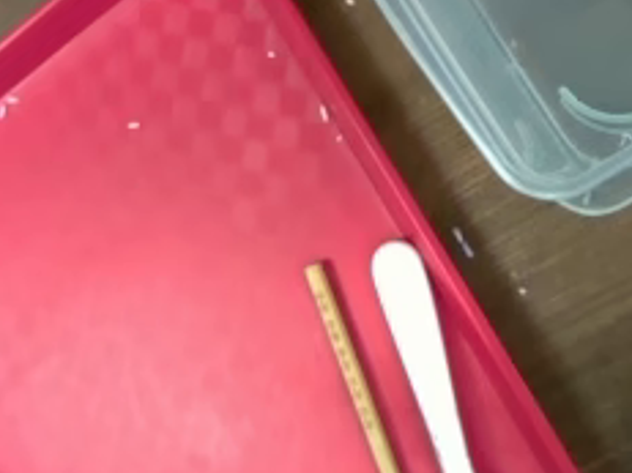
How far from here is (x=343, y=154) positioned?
1.236 feet

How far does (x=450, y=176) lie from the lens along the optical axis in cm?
36.0

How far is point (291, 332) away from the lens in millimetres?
389

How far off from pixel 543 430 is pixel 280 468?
120 mm

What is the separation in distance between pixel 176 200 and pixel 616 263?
194mm

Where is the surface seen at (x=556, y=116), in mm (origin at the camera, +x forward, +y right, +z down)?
(339, 95, -47)

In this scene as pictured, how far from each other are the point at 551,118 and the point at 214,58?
0.151m

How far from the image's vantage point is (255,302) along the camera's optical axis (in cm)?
39.6

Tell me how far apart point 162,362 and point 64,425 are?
0.061 m

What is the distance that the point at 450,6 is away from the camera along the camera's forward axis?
13.66 inches

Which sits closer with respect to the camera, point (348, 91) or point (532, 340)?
point (532, 340)

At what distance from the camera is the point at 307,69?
38.0cm

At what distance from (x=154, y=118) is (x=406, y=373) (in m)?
0.160

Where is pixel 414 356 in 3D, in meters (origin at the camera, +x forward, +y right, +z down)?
(0.358, 0.041, 0.049)

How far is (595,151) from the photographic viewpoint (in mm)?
334

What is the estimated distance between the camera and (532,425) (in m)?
0.337

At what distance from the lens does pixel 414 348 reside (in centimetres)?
35.8

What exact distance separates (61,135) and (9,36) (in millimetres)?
48

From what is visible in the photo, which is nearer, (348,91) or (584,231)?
(584,231)

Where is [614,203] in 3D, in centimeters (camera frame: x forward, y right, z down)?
(33.2, 11.6, -1.3)
